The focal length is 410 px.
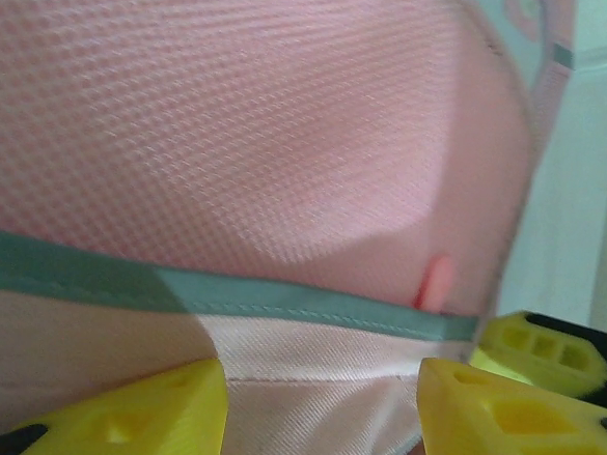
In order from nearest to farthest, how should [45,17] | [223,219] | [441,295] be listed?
1. [45,17]
2. [223,219]
3. [441,295]

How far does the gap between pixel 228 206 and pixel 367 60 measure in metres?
0.057

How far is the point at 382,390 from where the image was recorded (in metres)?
0.132

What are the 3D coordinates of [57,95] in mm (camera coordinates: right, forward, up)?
(-40, 67, 22)

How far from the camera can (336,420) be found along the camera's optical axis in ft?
0.393

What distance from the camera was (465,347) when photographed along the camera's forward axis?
0.564 ft

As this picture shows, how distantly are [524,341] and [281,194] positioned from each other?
0.143 meters

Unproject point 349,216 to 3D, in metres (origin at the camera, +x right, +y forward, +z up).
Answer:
(0.013, 0.113, 0.003)

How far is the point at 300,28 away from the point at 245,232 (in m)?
0.050

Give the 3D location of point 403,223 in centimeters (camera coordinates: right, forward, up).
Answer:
(3.2, 12.9, 0.1)

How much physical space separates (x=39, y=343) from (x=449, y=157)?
12.9 cm

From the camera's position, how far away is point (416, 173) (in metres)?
0.129

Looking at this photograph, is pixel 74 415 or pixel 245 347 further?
pixel 245 347

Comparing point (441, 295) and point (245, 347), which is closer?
point (245, 347)

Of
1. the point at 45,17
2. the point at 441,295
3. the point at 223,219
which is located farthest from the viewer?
the point at 441,295

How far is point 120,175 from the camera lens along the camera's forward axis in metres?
0.074

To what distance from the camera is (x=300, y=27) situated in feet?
0.315

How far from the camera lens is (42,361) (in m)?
0.071

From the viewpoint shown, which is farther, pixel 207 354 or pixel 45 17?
pixel 207 354

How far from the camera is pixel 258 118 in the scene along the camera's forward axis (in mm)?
91

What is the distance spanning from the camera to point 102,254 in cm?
7.4
